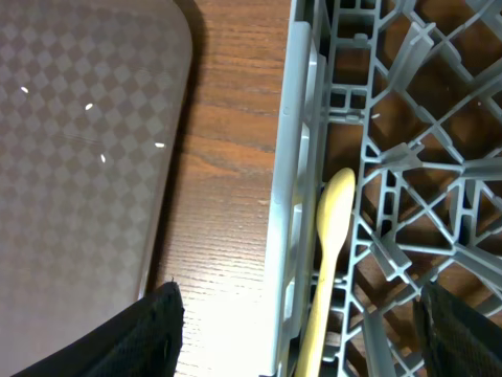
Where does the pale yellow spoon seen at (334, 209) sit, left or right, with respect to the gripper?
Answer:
right
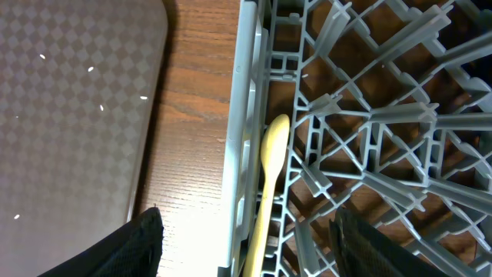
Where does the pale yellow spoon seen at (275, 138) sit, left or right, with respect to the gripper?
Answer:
right
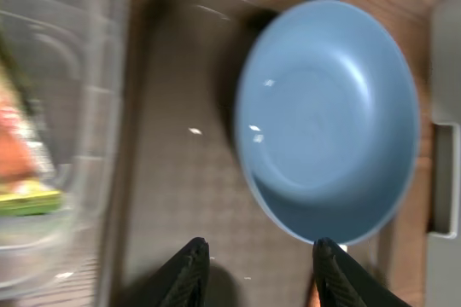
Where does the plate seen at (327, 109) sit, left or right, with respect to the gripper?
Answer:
right
